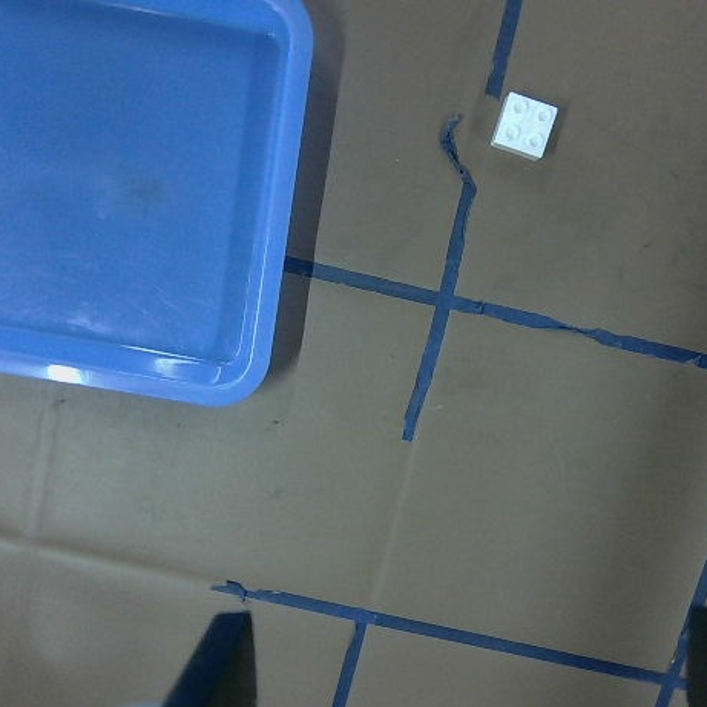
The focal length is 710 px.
Query: What gripper opening do I need for the block near (x=525, y=123)?
A) 64 millimeters
B) 17 millimeters
C) 33 millimeters
Result: C
